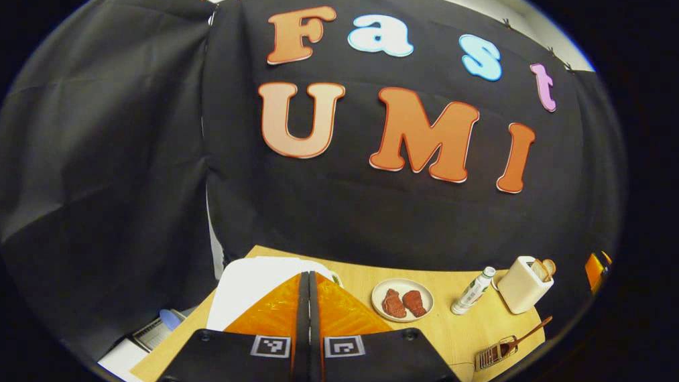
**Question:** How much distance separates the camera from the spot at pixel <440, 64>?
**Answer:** Roughly 22.3 in from the viewpoint.

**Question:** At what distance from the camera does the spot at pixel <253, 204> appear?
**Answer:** Roughly 36.4 in from the viewpoint.

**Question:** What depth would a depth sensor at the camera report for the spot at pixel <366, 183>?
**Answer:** Roughly 29.6 in from the viewpoint.

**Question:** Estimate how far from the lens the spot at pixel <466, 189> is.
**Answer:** Maybe 27.5 in.

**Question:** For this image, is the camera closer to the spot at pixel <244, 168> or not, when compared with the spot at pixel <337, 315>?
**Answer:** no

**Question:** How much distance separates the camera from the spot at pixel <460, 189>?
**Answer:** It's roughly 27.6 in from the lens.

